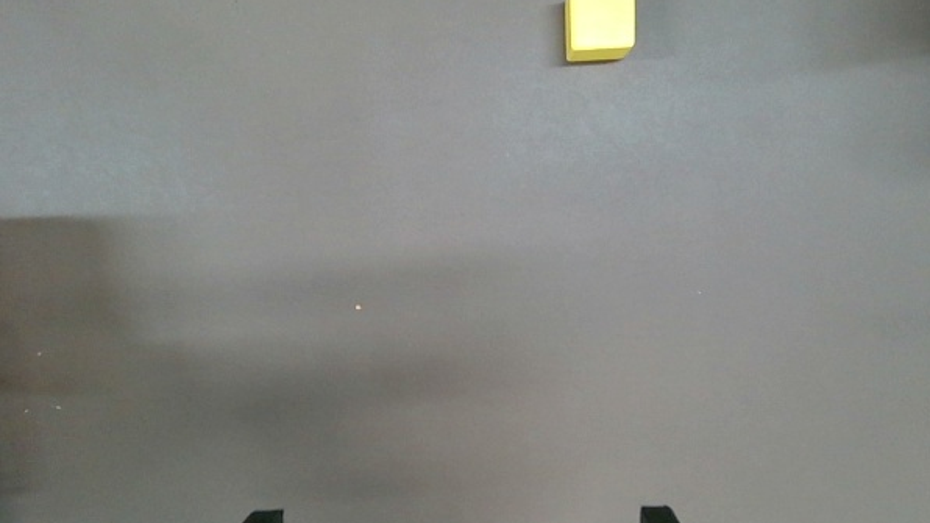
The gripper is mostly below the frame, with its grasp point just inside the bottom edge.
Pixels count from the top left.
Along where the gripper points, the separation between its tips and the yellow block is 33 centimeters.
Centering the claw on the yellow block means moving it 9 centimeters right and 24 centimeters up.
